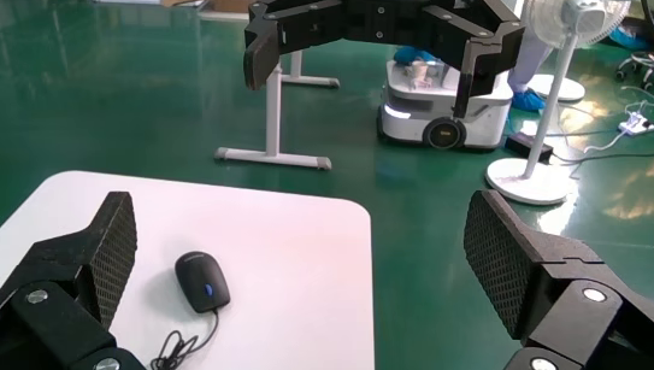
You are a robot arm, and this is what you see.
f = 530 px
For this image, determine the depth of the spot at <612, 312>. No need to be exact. ~0.11 meters.
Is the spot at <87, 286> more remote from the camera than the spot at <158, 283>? No.
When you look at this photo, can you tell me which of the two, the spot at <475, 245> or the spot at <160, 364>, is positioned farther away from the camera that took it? The spot at <160, 364>.
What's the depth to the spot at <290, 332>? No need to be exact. ~0.67 meters.
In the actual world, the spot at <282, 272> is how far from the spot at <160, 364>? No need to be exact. ~0.22 meters.
